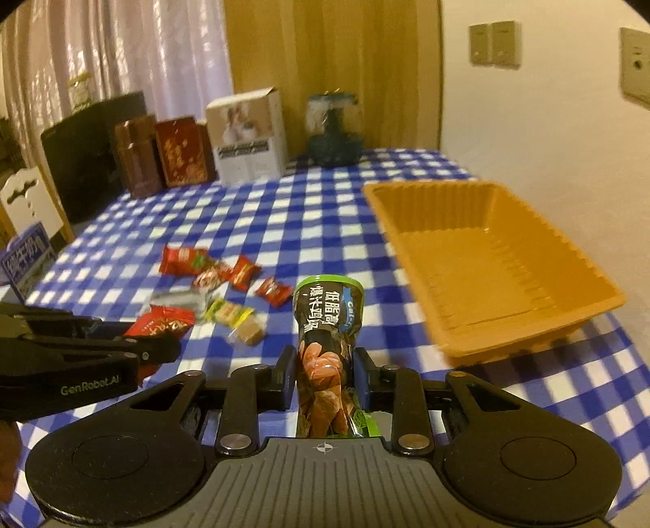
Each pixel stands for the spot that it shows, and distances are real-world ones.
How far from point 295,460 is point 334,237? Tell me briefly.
The straight-line distance between point 334,237 and point 295,460 is 14.6 inches.

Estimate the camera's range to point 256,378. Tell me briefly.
The camera is separated from point 256,378 by 3.5 inches.

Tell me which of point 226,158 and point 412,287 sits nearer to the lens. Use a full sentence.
Of point 226,158 and point 412,287, the shallower in depth is point 412,287.

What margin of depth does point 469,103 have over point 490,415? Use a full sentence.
The difference in camera distance, point 469,103 minus point 490,415, is 17.9 inches.

